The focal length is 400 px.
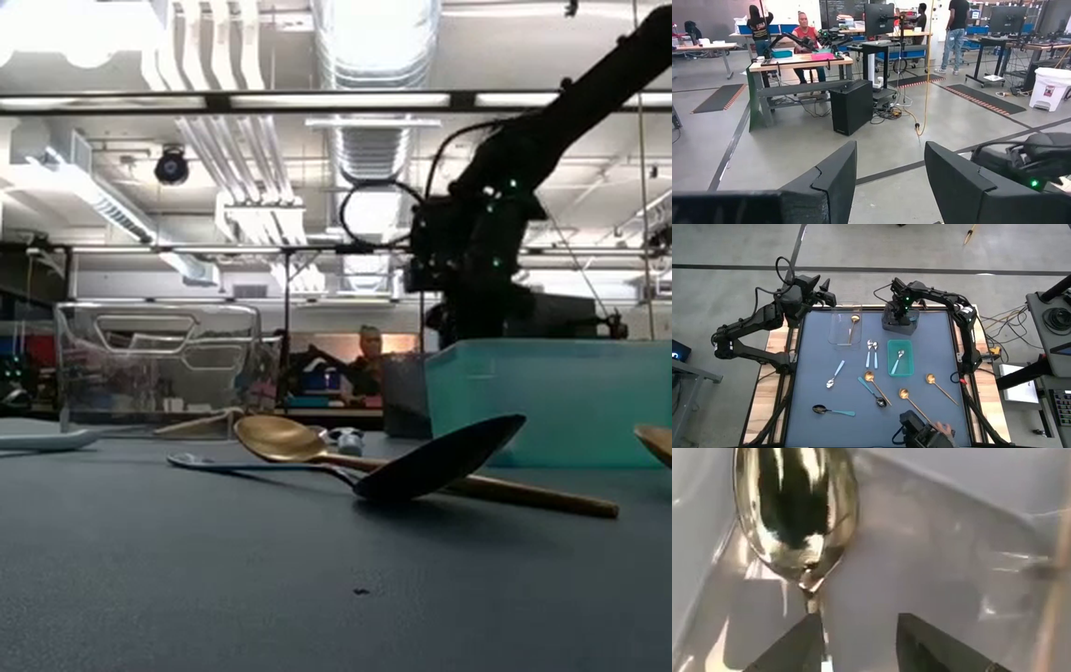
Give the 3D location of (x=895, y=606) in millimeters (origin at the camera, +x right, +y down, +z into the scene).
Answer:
(9, 19, 163)

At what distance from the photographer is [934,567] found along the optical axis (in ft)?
0.54

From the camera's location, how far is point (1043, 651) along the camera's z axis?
0.543 feet

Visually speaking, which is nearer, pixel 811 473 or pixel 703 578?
pixel 811 473

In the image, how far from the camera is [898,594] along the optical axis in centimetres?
16.3

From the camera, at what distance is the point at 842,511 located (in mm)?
136

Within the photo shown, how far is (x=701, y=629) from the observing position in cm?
15.7

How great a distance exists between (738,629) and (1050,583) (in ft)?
0.42

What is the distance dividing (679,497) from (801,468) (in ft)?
0.20

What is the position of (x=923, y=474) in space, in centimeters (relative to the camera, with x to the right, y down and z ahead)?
(2.0, -3.5, 16.5)

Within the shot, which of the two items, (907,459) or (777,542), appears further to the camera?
(907,459)

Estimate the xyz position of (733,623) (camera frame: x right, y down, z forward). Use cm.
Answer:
(-5.6, 2.6, 15.8)

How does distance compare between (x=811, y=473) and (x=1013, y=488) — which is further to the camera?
(x=1013, y=488)

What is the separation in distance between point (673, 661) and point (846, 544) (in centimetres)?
8.8

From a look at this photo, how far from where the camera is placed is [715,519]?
0.16 m

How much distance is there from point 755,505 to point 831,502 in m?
0.03

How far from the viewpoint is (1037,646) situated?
0.17 metres

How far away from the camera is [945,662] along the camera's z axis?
78 millimetres

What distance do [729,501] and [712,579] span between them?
0.03m

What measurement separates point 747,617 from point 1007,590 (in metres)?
0.11

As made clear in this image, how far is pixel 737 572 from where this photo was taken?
0.516ft
